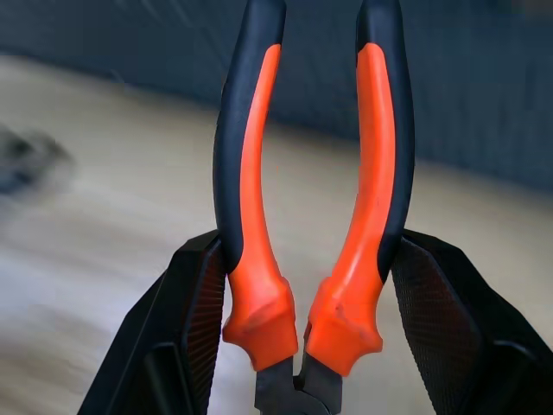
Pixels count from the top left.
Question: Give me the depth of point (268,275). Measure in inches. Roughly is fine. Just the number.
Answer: 3

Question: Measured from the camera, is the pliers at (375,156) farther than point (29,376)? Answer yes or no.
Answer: no

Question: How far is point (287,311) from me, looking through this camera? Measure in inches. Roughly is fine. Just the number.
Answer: 3

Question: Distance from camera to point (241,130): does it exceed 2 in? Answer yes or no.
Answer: yes

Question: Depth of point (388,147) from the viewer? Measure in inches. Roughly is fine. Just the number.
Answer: 3

